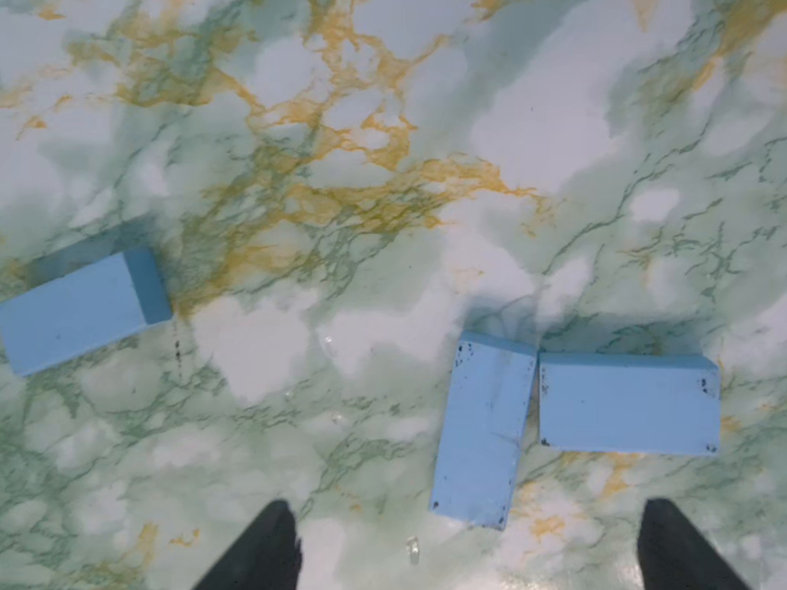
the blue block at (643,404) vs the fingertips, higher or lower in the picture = Higher
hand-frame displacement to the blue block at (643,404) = 0.063 m to the right, 0.039 m down, 0.071 m forward
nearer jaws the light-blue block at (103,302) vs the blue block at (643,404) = The blue block
